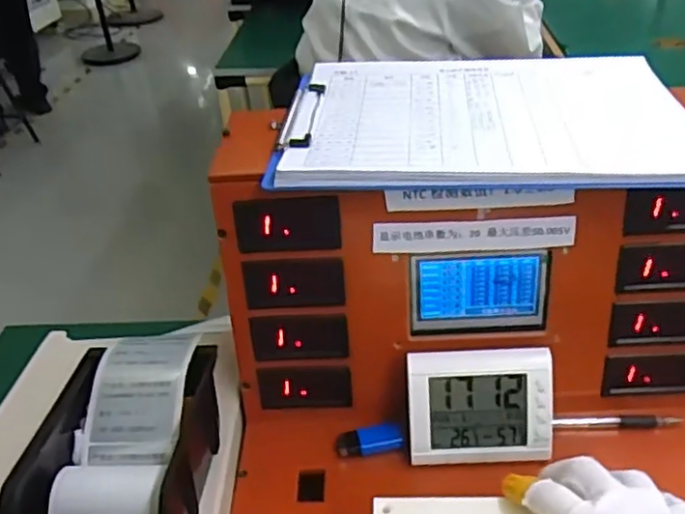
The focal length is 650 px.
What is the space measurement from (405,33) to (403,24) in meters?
0.015

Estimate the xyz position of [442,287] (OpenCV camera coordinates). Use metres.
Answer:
(0.080, 0.024, 0.520)

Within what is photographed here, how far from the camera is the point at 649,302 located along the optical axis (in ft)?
1.686

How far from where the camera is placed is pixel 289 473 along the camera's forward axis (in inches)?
20.91

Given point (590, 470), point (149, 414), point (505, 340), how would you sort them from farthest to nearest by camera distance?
point (505, 340) > point (149, 414) > point (590, 470)

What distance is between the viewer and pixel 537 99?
0.531 metres

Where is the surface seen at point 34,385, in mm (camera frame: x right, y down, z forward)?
(-287, 119, 614)

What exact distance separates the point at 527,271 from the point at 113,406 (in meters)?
0.331

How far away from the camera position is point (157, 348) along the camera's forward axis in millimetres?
518

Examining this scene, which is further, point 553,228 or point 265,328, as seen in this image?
point 265,328

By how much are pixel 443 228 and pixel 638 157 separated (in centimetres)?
14.3

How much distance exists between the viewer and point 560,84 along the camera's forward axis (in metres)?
0.553

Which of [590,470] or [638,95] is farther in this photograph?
[638,95]

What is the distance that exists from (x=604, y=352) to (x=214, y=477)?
0.327 metres

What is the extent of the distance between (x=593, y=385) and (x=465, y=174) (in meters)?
0.237

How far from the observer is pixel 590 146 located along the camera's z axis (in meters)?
0.459

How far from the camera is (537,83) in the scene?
55.9 cm

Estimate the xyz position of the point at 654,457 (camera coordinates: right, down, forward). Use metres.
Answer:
(0.254, 0.163, 0.527)

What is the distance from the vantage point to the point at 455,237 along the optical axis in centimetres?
49.5

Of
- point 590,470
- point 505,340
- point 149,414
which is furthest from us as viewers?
point 505,340

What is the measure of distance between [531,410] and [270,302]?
22.2 cm

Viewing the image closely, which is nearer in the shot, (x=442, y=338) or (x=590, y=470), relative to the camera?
(x=590, y=470)

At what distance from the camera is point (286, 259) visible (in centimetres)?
50.9
